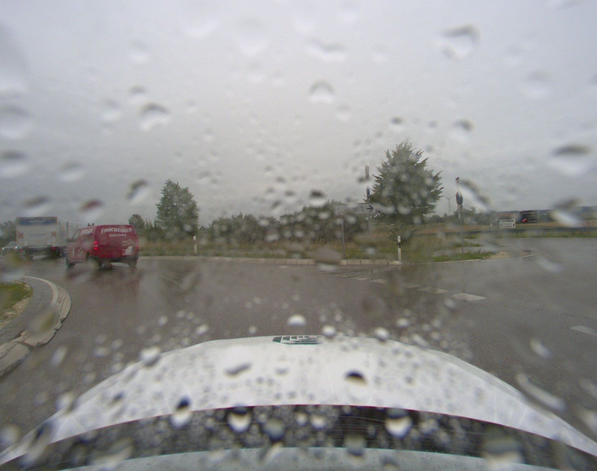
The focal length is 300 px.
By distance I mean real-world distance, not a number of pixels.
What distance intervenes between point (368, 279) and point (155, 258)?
13.7m

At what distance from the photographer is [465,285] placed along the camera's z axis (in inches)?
276

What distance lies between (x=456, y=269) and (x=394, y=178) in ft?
28.4

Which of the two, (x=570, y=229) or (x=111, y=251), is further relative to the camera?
(x=570, y=229)

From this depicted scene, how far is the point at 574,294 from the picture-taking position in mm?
5821

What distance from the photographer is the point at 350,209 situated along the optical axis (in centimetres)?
1270

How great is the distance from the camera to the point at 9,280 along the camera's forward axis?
6660mm

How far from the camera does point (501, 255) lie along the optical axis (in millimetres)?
13690

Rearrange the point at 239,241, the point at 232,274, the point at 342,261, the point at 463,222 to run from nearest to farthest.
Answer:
the point at 232,274 → the point at 342,261 → the point at 463,222 → the point at 239,241

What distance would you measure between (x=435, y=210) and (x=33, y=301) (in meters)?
17.6

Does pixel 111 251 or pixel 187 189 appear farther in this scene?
pixel 187 189

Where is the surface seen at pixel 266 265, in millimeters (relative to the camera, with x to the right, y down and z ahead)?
(-1369, 1231, 12980)

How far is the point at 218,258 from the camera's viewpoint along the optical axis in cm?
1489

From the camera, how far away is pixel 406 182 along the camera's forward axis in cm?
1787

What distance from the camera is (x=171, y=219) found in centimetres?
2686

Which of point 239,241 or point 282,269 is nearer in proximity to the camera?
point 282,269

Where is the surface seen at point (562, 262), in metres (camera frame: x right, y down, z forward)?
(9.15, 0.91, 10.69)

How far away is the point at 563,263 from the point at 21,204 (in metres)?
33.4

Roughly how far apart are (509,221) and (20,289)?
32706mm

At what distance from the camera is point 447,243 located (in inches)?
806

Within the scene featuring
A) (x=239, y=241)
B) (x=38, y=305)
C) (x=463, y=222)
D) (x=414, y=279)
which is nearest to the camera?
(x=38, y=305)

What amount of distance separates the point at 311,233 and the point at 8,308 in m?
18.1

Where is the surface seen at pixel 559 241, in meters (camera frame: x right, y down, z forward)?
(17.32, 0.33, 20.39)
